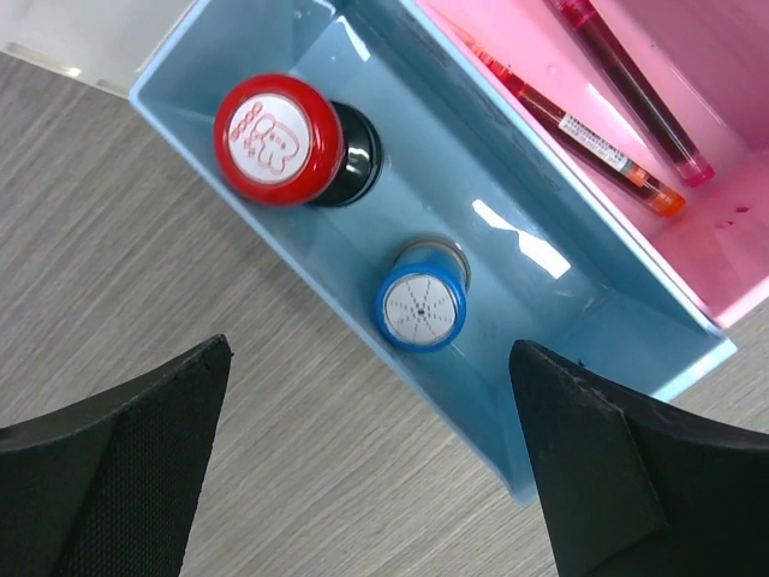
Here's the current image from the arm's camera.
axial distance tip to the blue bin located at column 565, row 307 ... 1.5 inches
jaw tips to the round red-capped stamp located at column 279, row 138 forward along the tool axis ... 1.2 inches
L/R of the round red-capped stamp located at column 279, row 138 w.r.t. gripper ... Left
lateral gap from the fingertips to the blue bin located at column 565, row 307 ... Right: 3.1 inches
the blue-capped stamp located at column 418, row 310 left-right relation to gripper ... Right
